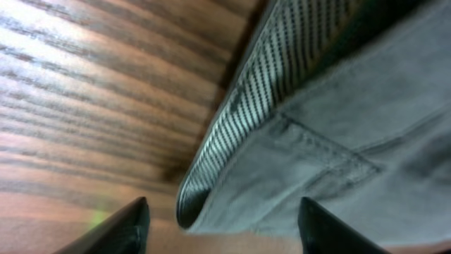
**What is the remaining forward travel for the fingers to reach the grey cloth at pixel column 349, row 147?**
0.4 inches

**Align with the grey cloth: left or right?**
right

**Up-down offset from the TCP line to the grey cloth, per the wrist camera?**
0.9 inches up

